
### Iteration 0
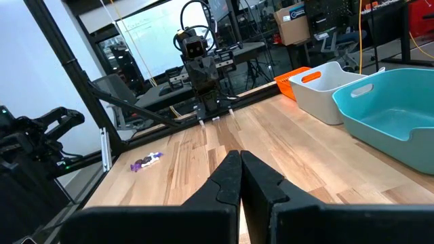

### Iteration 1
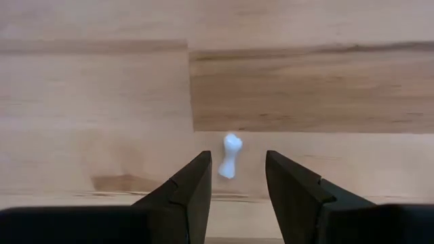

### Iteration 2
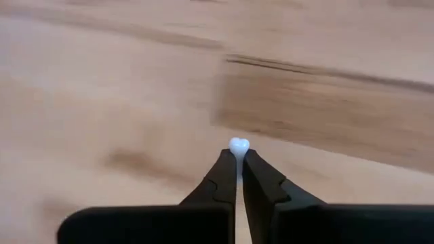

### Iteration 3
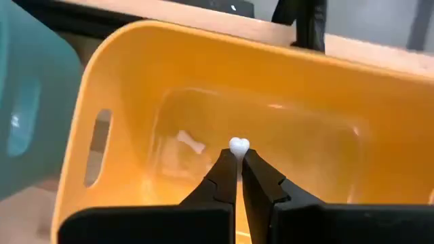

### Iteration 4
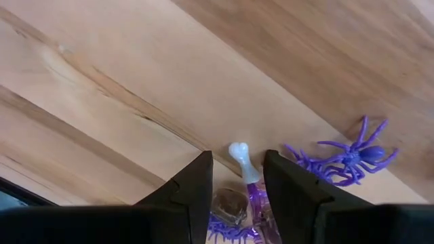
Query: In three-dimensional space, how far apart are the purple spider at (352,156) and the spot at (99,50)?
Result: approximately 0.11 m
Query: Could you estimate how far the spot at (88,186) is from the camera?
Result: approximately 0.15 m
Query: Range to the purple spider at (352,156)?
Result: approximately 0.09 m
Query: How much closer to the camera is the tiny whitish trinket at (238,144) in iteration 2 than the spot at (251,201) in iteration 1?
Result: 0.03 m
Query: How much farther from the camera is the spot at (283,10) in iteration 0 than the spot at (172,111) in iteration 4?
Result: 2.12 m
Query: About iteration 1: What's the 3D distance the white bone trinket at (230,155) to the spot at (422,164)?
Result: approximately 0.10 m
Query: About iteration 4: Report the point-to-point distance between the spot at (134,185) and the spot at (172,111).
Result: approximately 0.07 m
